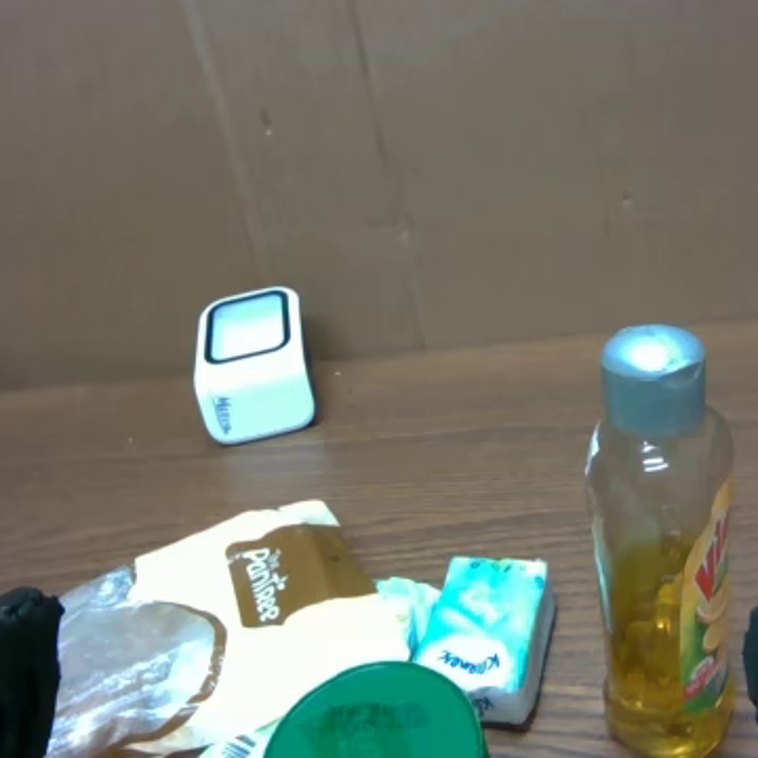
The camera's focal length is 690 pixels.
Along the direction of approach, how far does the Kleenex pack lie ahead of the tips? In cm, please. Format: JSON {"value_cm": 14.8}
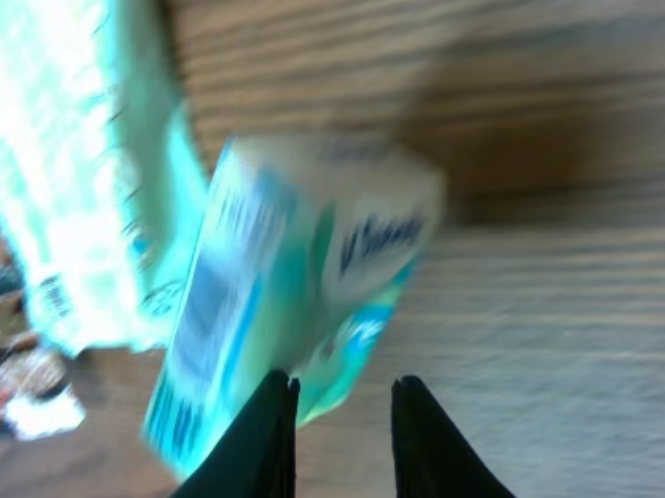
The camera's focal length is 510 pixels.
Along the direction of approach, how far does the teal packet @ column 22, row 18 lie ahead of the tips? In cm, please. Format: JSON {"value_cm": 5.4}
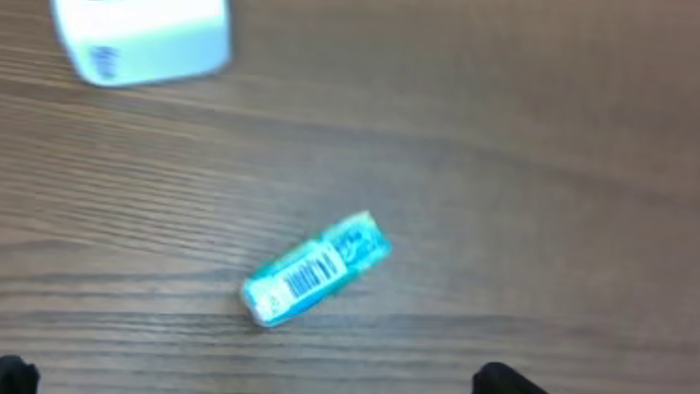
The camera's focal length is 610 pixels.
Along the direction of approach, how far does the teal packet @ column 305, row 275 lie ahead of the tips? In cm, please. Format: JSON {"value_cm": 17.2}
